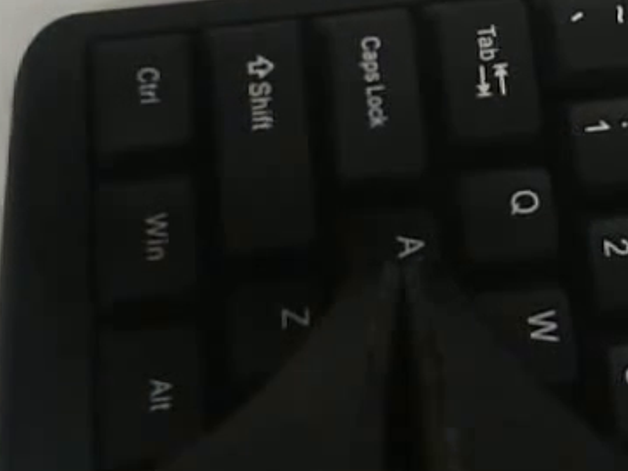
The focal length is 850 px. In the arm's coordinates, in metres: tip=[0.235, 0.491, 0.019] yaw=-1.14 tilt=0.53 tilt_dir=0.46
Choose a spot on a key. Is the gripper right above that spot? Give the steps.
Key: pixel (409, 242)
Spot straight below the gripper: (398, 352)
Offset right in the image ≈ 0.001 m
Offset up in the image ≈ 0.018 m
Image right, in the arm's axes = (cos(yaw), sin(yaw)) = (cos(-1.14), sin(-1.14)) = (0.418, -0.909)
Image up, in the arm's axes = (-sin(yaw), cos(yaw)) = (0.909, 0.418)
Move = offset right * image right + offset up * image up = 0.001 * (0.418, -0.909) + 0.018 * (0.909, 0.418) = (0.017, 0.007) m
Target = tip + move = (0.235, 0.491) + (0.017, 0.007) = (0.252, 0.498) m
Distance to move = sqrt(0.017^2 + 0.007^2) = 0.018 m
Lined up (within 0.02 m)? 0.018 < 0.02, so yes
